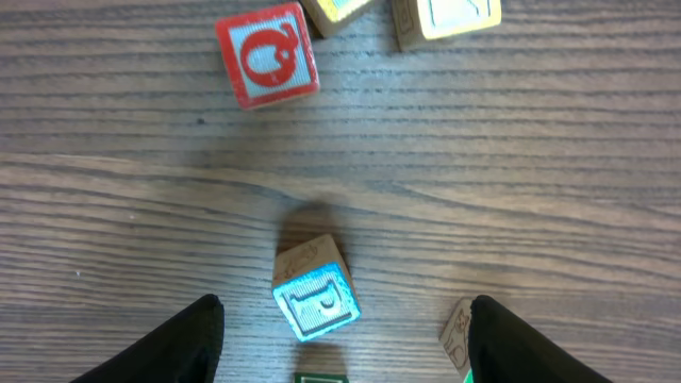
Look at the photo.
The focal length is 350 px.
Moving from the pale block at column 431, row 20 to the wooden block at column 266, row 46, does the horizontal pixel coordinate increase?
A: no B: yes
A
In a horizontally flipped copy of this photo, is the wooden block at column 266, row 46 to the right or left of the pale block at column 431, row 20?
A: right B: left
A
